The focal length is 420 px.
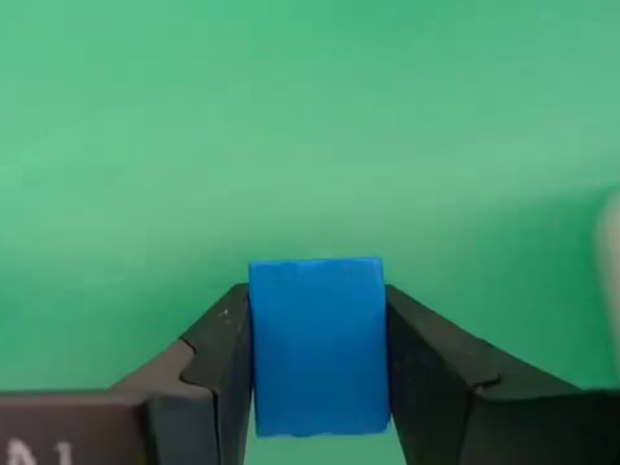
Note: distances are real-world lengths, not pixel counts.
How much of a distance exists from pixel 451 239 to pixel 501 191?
1.11 inches

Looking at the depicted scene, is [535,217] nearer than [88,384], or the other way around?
[88,384]

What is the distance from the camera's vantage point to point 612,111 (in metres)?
0.179

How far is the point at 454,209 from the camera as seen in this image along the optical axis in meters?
0.164

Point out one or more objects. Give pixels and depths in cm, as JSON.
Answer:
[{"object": "blue block", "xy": [318, 341], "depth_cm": 9.2}]

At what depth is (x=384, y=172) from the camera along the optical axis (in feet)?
0.524

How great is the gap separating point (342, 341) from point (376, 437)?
0.080 metres

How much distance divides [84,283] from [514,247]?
15.9cm

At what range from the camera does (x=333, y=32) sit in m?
0.160

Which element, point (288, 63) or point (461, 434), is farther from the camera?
point (288, 63)

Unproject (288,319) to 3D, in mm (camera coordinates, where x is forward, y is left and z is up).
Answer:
(92, 5, -19)

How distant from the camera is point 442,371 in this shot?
0.070 meters

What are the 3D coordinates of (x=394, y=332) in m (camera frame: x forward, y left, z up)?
(0.089, -0.017, -0.021)

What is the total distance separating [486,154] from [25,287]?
0.175 metres

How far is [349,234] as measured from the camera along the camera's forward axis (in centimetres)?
15.5

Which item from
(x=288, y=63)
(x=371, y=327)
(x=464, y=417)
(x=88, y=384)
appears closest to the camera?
(x=464, y=417)

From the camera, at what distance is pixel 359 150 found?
15.8 centimetres

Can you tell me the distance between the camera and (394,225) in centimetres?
15.9
